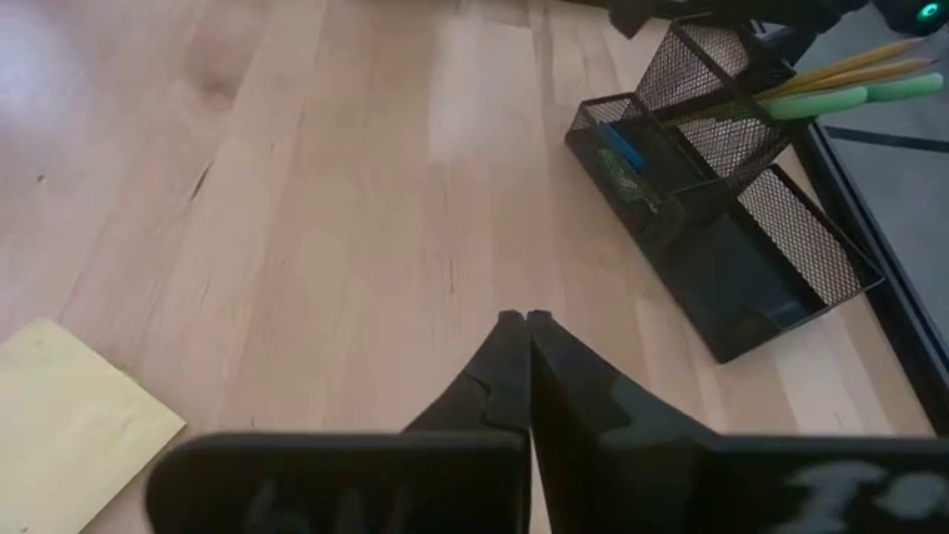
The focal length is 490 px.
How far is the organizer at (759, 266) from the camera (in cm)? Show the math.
Physical size ~ 21.7 cm
Opposite edges: (650, 66), (821, 312)
Size in the image = sqrt((821 - 650)**2 + (312 - 66)**2) = 300 px
Depth = focal length * physical size / size in the image = 490 * 21.7 / 300 = 35.4 cm
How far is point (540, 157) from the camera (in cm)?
37.7
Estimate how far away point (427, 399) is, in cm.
26.4
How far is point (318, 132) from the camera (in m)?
0.348
